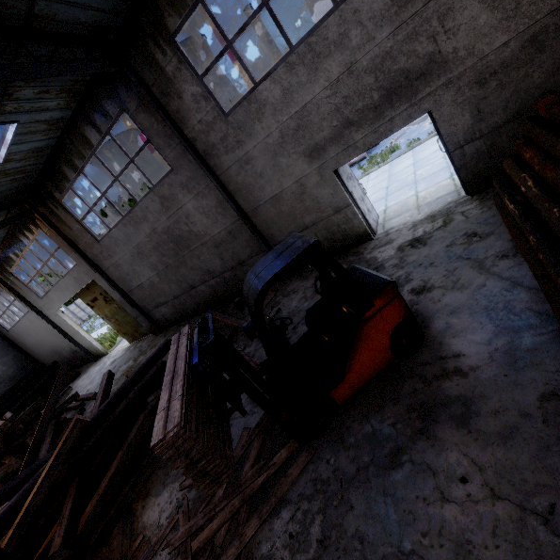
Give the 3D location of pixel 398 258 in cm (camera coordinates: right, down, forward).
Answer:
(269, -51, 691)

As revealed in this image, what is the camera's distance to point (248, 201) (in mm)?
8884

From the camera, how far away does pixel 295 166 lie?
25.6ft

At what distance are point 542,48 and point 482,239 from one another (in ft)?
11.2

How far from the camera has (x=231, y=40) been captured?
21.7 ft

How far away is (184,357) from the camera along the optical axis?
4419 mm

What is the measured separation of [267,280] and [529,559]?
3.37 metres

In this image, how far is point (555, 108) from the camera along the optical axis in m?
4.28

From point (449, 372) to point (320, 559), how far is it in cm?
265

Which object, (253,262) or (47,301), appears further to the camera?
(47,301)

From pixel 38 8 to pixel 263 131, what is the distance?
4802 mm

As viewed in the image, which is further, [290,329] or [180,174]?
[180,174]

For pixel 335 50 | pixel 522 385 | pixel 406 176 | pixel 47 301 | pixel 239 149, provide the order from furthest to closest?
pixel 47 301 → pixel 406 176 → pixel 239 149 → pixel 335 50 → pixel 522 385

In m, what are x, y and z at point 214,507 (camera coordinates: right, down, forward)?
(-0.98, 3.36, 4.51)

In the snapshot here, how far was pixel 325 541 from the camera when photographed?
11.2 feet

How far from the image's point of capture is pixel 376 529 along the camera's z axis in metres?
3.23

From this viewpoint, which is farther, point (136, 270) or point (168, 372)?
point (136, 270)

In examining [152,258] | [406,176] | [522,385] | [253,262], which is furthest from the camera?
[152,258]

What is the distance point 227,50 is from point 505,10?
535 centimetres

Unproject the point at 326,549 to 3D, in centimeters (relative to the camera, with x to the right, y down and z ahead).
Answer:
(50, 293, 337)

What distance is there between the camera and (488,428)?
3.31m

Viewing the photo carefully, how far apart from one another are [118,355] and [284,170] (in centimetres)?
1439

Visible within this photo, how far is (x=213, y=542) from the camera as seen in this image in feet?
13.8
